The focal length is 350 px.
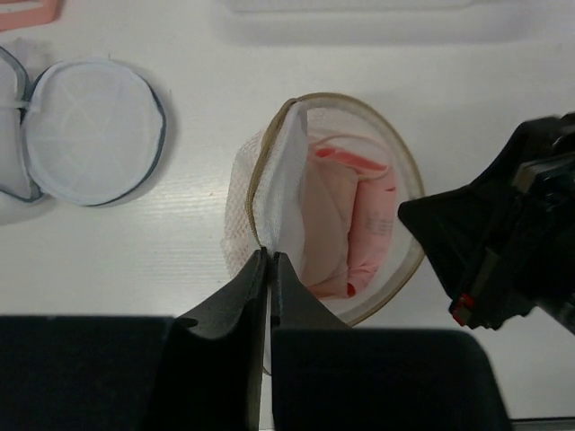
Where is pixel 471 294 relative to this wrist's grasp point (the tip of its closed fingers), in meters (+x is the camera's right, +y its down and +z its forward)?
(0.095, 0.019, 0.018)

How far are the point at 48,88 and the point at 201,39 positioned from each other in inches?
7.04

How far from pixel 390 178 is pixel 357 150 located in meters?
0.034

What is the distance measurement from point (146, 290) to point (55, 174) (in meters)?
0.165

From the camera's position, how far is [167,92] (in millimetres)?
404

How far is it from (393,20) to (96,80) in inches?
13.38

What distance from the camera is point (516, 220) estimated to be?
144mm

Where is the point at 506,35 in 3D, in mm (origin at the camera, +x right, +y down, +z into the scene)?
(246, -204, 389)

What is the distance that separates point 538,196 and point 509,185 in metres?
0.021

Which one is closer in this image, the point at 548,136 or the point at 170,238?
the point at 548,136

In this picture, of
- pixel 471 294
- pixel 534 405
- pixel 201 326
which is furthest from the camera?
pixel 534 405

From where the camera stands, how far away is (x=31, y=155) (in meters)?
0.384

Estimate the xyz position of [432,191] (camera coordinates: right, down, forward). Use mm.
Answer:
(161, -29, 387)

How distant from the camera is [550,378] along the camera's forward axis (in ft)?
1.224

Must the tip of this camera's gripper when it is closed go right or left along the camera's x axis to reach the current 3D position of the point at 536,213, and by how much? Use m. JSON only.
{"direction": "right", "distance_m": 0.098}

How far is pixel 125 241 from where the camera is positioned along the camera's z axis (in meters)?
0.399

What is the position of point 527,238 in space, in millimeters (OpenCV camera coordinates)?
(93, 8, 134)

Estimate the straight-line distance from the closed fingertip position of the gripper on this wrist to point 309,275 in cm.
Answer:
13.8

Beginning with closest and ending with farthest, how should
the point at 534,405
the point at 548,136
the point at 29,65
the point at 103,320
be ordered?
the point at 103,320
the point at 548,136
the point at 534,405
the point at 29,65

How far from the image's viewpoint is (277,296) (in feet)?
0.311

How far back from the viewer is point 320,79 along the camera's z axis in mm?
397

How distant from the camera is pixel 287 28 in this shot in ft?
1.315

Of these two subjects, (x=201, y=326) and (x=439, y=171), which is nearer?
(x=201, y=326)

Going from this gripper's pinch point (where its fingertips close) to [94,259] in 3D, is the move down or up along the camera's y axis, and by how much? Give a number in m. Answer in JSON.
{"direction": "down", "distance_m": 0.030}

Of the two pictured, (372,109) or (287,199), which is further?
(372,109)

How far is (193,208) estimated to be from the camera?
397 millimetres

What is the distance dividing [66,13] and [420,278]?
512 mm
